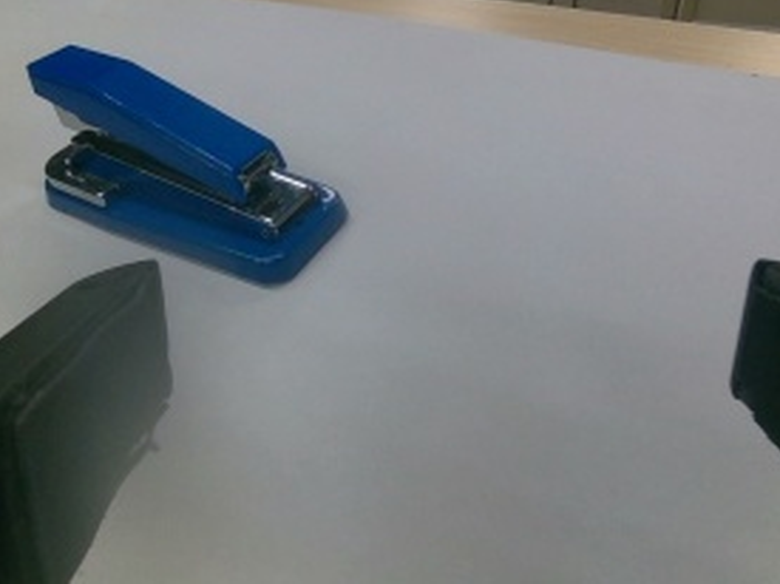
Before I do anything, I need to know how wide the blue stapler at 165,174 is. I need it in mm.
58 mm
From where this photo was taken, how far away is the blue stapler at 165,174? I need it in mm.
236 mm
